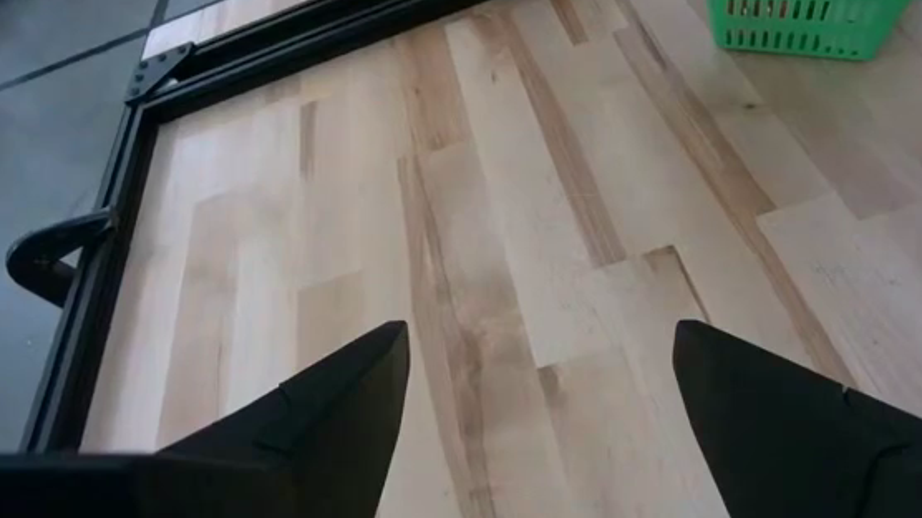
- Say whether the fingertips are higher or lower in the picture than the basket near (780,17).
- Lower
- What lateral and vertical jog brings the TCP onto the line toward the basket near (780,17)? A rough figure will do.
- Right by 15 centimetres and up by 7 centimetres
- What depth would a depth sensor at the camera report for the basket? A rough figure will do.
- 31 centimetres
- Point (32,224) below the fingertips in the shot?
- No
